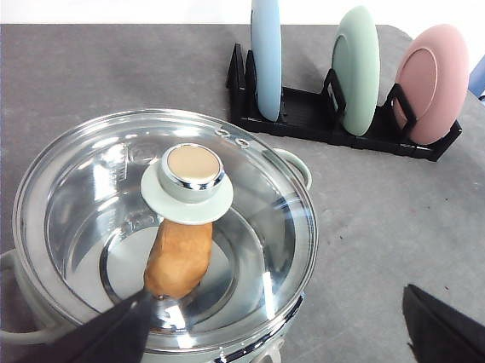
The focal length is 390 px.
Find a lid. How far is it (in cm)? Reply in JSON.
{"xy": [86, 225], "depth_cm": 37.4}
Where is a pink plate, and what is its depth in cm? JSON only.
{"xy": [432, 74], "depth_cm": 63.3}
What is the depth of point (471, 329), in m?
0.091
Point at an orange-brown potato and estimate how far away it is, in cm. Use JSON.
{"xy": [179, 259], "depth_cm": 34.1}
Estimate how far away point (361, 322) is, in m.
0.484
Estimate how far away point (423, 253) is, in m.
0.592
